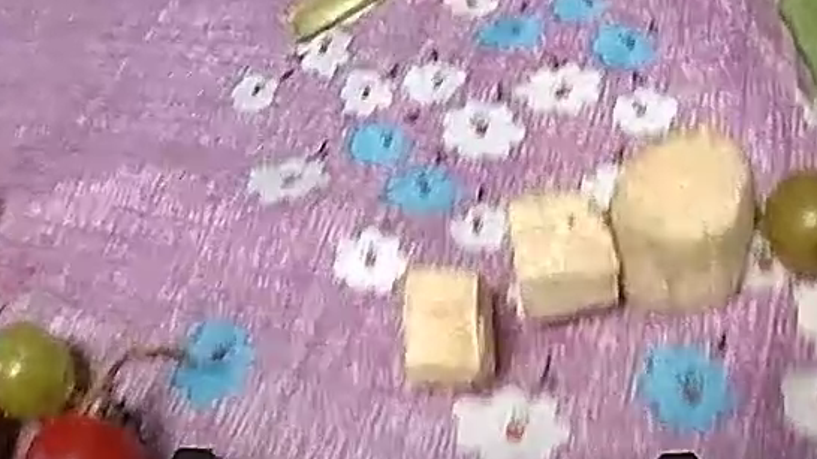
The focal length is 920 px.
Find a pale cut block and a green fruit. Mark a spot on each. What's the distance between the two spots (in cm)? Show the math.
Pale cut block: pixel (686, 199), depth: about 20.4 cm
Green fruit: pixel (810, 213), depth: about 20.4 cm
Difference in the image plane: about 3.1 cm
Depth difference = 20.4 - 20.4 = 0.0 cm
Total distance = sqrt(difference in the image plane^2 + depth difference^2) = sqrt(3.1^2 + 0.0^2) = 3.1 cm
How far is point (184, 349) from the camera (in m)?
0.25
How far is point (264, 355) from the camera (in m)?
0.24
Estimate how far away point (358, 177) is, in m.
0.28
